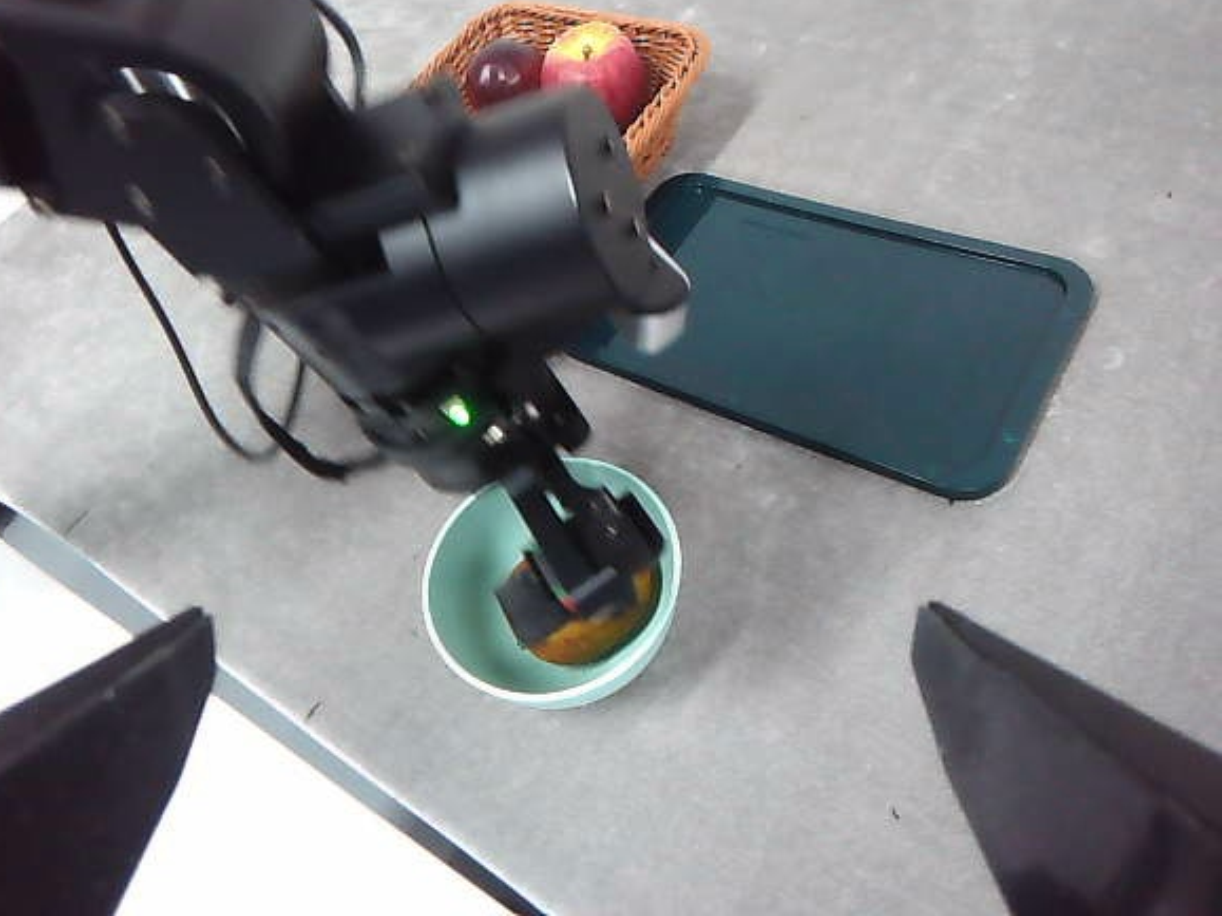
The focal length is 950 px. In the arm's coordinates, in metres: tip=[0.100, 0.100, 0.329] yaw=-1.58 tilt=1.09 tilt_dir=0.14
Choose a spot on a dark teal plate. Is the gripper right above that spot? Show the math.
Dark teal plate: at (843, 326)
Spot straight below the gripper: below the picture
Offset right in the picture ≈ 0.079 m
Offset up in the picture ≈ 0.323 m
Picture right, in the arm's axes = (cos(yaw), sin(yaw)) = (cos(-1.58), sin(-1.58)) = (-0.009, -1.000)
Picture up, in the arm's axes = (-sin(yaw), cos(yaw)) = (1.000, -0.009)
Move = offset right · picture right + offset up · picture up = 0.079 · (-0.009, -1.000) + 0.323 · (1.000, -0.009) = (0.322, -0.082) m
New position = tip + move = (0.100, 0.100) + (0.322, -0.082) = (0.422, 0.018) m
Length of the move = √(0.322² + (-0.082)²) = 0.332 m
Lined up (within 0.02 m)? 0.332 ≥ 0.02, so no
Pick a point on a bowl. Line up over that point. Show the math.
Bowl: at (473, 623)
Spot straight below the gripper: below the picture
Offset right in the picture ≈ -0.120 m
Offset up in the picture ≈ 0.154 m
Picture right, in the arm's axes = (cos(yaw), sin(yaw)) = (cos(-1.58), sin(-1.58)) = (-0.009, -1.000)
Picture up, in the arm's axes = (-sin(yaw), cos(yaw)) = (1.000, -0.009)
Move = offset right · picture right + offset up · picture up = -0.120 · (-0.009, -1.000) + 0.154 · (1.000, -0.009) = (0.155, 0.119) m
New position = tip + move = (0.100, 0.100) + (0.155, 0.119) = (0.255, 0.219) m
Length of the move = √(0.155² + 0.119²) = 0.195 m
Lined up to begin with (within 0.02 m)? 0.195 ≥ 0.02, so no
